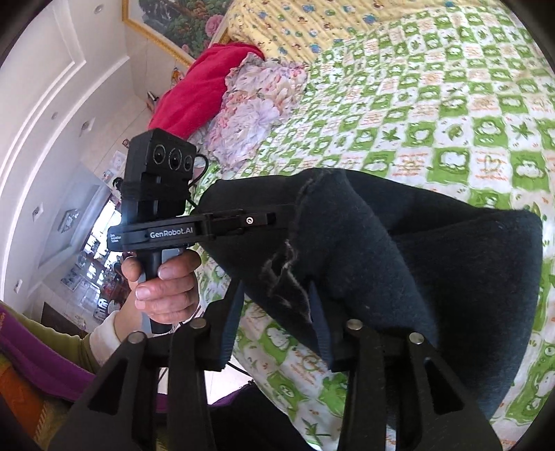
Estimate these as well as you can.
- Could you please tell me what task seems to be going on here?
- Someone seems to be using hand-held grippers to handle or fold a dark garment on a bed.
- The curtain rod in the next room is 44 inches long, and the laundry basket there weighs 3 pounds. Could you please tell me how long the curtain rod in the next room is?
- The curtain rod in the next room is 44 inches long.
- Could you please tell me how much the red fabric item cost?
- I'm sorry, but I can't tell its price from the photo.
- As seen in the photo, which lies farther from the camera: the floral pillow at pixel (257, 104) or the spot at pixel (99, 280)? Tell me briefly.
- It's the spot at pixel (99, 280).
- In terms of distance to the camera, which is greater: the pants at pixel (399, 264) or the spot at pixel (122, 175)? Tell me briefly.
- The spot at pixel (122, 175) is deeper.
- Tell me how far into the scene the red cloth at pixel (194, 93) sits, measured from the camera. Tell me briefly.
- It's roughly 55.1 centimeters from the lens.
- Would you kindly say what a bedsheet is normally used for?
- A bedsheet is normally used to cover a mattress so that people can sleep on it comfortably.
